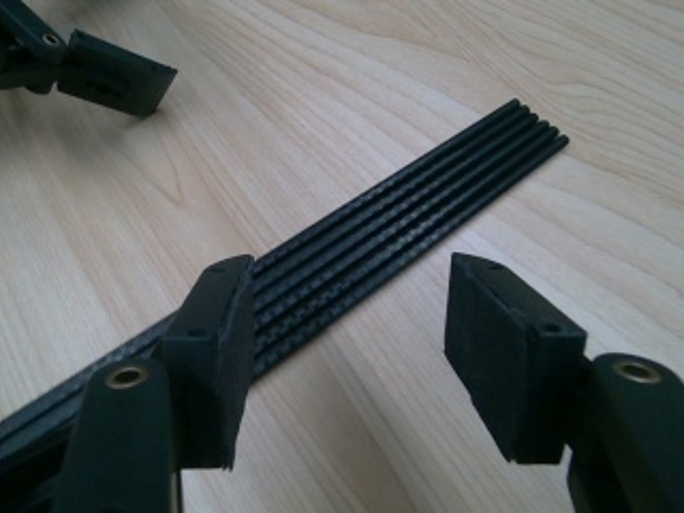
- Depth to the strip at (394, 227), please.
Options: 521 millimeters | 161 millimeters | 290 millimeters | 938 millimeters
- 161 millimeters
- Judging by depth only, is the point at (454, 95) nearer to the viewer than the point at (432, 488)?
Options: Yes | No
- No
- Now determine: the point at (120, 351) or the point at (488, 187), which is farther from the camera?
Options: the point at (488, 187) | the point at (120, 351)
- the point at (488, 187)
- Can you tell me which is farther away, the point at (387, 428) or the point at (187, 144)?
Options: the point at (187, 144) | the point at (387, 428)
- the point at (187, 144)
